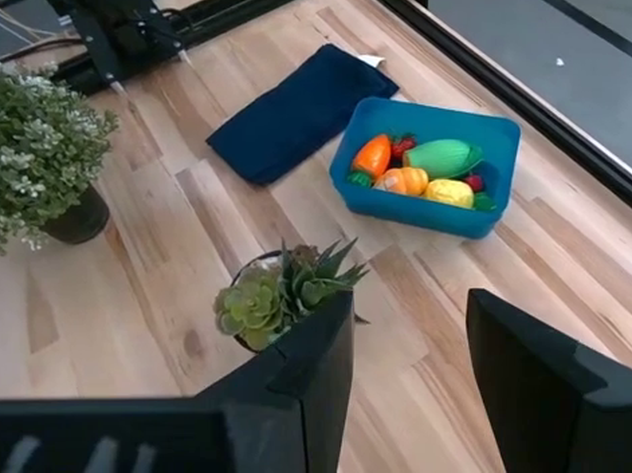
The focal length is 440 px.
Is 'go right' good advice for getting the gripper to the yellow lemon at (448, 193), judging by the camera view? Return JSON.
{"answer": "yes"}
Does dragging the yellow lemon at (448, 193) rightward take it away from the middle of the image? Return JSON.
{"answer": "yes"}
